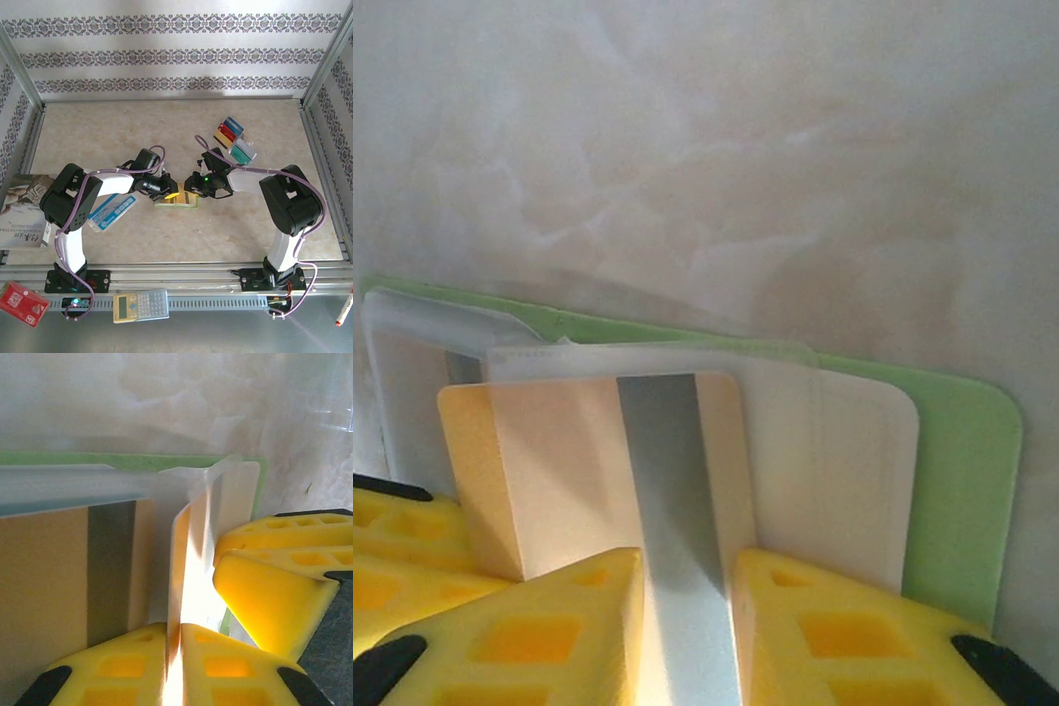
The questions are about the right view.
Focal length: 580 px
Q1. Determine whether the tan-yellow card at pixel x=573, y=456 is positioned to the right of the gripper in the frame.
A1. No

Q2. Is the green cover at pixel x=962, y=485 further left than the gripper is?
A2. No

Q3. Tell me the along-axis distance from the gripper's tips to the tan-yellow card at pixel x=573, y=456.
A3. 0.4 in

